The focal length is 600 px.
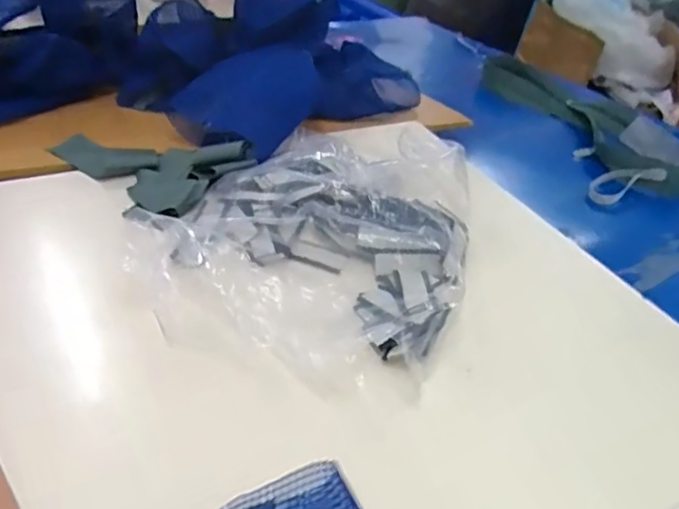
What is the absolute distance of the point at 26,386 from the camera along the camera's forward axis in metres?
0.381

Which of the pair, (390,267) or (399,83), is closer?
(390,267)

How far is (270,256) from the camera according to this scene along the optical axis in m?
0.475

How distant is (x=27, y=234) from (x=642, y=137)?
802 mm

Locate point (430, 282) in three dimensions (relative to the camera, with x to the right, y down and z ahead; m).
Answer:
(0.070, 0.021, 0.462)

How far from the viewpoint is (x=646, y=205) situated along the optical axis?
75.3 cm

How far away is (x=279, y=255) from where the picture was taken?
0.477m

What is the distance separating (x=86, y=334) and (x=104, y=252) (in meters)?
0.082

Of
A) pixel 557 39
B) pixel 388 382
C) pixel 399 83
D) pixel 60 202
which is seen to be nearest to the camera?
pixel 388 382

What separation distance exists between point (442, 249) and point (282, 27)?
1.355 feet

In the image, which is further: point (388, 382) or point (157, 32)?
point (157, 32)

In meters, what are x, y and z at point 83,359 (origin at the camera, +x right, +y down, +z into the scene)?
(-0.172, 0.070, 0.393)

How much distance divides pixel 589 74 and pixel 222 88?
1.543m

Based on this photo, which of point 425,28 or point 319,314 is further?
point 425,28

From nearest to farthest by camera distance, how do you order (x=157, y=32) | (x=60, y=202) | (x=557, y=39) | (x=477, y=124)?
(x=60, y=202), (x=157, y=32), (x=477, y=124), (x=557, y=39)

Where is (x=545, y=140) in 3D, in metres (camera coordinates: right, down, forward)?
(0.317, -0.175, 0.937)

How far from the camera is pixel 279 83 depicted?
2.251ft

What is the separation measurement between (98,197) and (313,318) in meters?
0.244

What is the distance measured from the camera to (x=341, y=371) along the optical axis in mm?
377

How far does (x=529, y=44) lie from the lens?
2.119 metres

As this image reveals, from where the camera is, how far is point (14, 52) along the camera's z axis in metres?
0.640

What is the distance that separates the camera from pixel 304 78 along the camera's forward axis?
706 millimetres

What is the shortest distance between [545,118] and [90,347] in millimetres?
792
